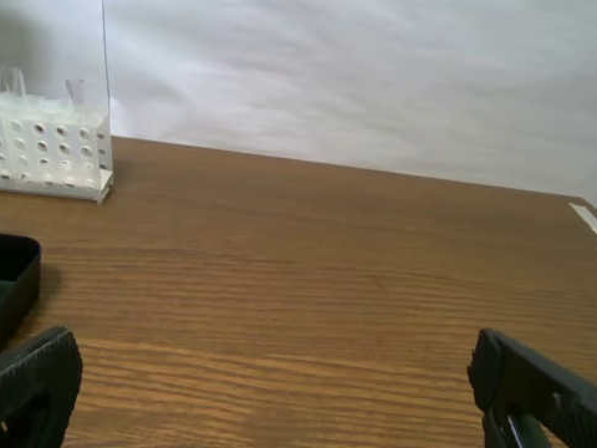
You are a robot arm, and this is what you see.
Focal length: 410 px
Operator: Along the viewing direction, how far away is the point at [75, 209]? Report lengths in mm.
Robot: 418 mm
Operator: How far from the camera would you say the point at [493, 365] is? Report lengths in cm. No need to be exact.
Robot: 9 cm
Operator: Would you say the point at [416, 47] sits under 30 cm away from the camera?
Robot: no
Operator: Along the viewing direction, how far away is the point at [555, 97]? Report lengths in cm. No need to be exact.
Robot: 62 cm
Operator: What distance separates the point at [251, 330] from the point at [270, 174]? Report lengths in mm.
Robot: 295 mm
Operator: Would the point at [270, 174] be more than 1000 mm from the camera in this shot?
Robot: no
